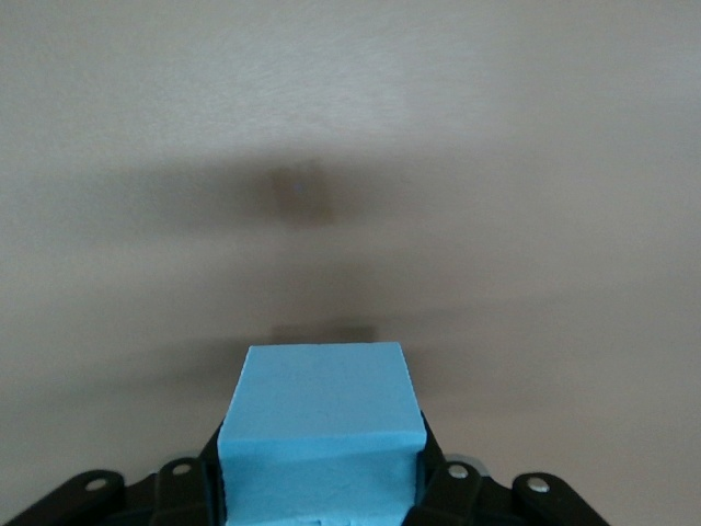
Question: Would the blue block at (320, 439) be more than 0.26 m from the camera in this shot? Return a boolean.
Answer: False

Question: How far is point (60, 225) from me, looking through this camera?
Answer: 0.170 m

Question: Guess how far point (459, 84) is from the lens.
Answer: 0.172 m

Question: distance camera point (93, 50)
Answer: 0.154 m

